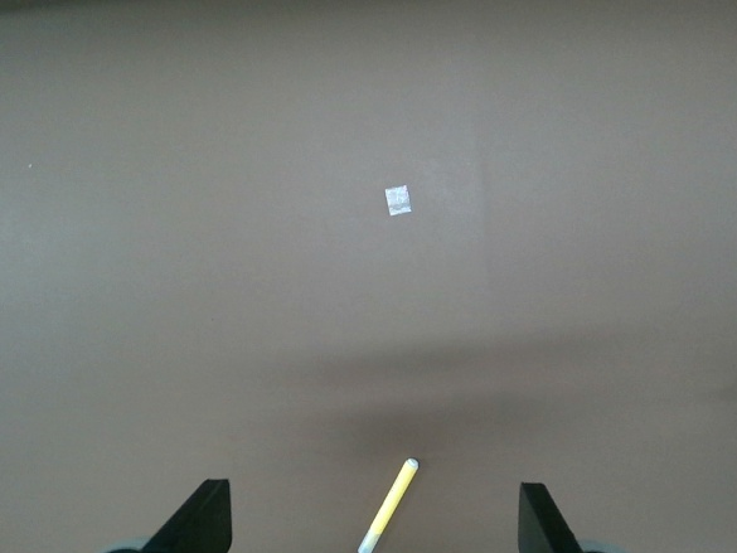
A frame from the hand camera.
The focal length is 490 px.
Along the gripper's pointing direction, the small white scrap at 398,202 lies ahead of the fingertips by three hundred eighty-six millimetres.
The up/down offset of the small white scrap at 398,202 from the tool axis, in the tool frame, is one hundred forty-five millimetres up.
